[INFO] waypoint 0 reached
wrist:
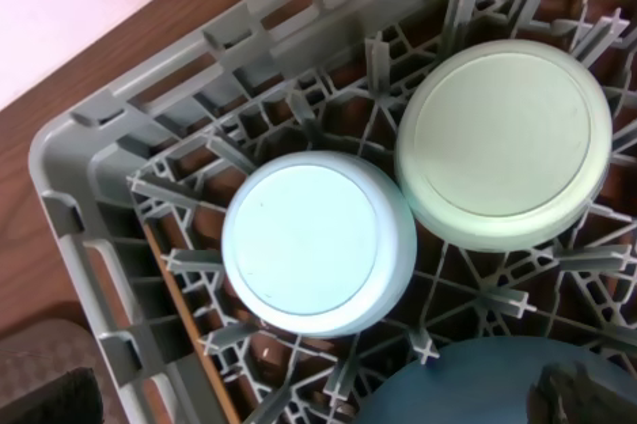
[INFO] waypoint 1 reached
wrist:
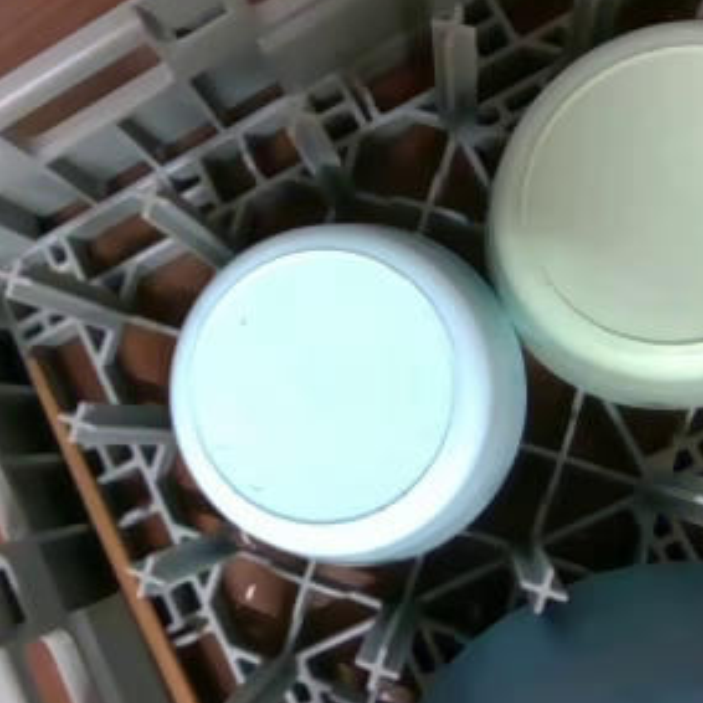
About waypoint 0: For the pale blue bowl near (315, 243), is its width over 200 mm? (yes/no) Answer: no
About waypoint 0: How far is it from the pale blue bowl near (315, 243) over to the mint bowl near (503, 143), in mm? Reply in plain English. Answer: The direct distance between the pale blue bowl near (315, 243) and the mint bowl near (503, 143) works out to 106 mm.
